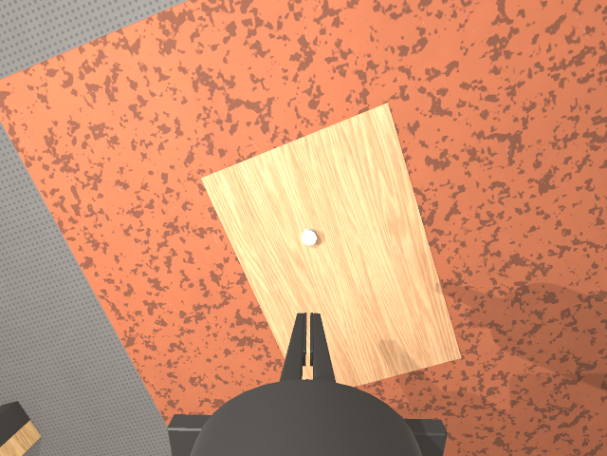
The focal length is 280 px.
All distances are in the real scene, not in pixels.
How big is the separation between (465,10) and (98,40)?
14.78 inches

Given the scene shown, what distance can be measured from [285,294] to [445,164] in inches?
9.57

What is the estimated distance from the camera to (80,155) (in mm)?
331

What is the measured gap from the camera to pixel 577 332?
347 mm

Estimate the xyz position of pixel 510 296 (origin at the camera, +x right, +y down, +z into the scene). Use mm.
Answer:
(257, 86, 341)

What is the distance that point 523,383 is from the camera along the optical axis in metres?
0.37

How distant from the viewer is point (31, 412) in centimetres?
127.1

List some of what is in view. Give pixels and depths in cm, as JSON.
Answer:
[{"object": "cap", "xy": [309, 237], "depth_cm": 32.2}]

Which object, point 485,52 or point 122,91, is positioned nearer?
point 485,52

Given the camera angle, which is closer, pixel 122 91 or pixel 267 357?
pixel 122 91

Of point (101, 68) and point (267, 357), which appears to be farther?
point (267, 357)

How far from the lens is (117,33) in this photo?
296 mm

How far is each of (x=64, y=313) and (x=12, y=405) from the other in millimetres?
547

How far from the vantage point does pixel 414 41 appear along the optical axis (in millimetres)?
279

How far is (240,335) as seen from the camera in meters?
0.38

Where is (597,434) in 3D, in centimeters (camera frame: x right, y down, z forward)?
(41.3, 29.1, 38.4)

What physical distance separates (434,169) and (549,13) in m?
0.17

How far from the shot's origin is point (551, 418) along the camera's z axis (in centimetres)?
38.2
